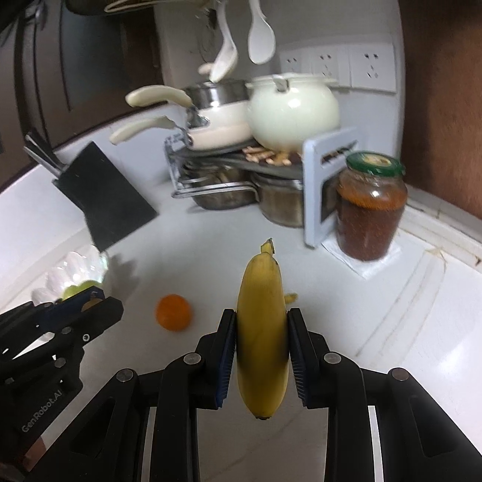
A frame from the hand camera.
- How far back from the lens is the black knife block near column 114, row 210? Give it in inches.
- 16 in
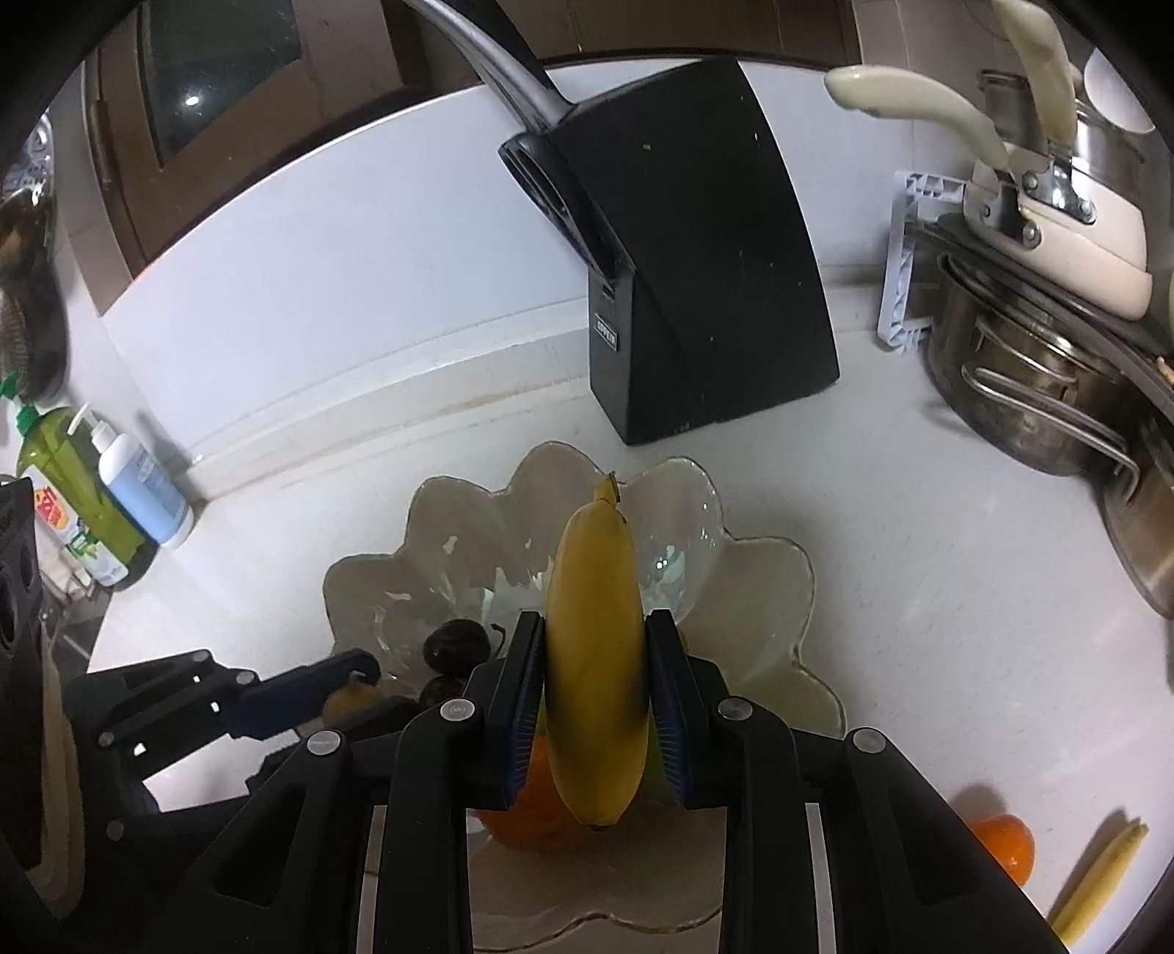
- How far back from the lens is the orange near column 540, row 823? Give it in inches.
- 5 in
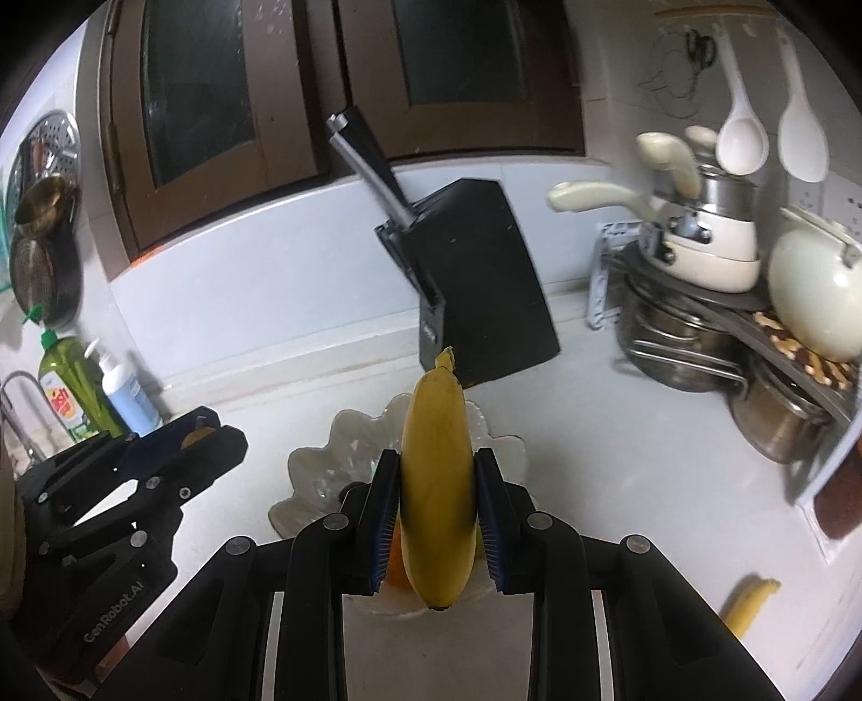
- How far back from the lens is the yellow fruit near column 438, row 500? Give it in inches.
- 4 in
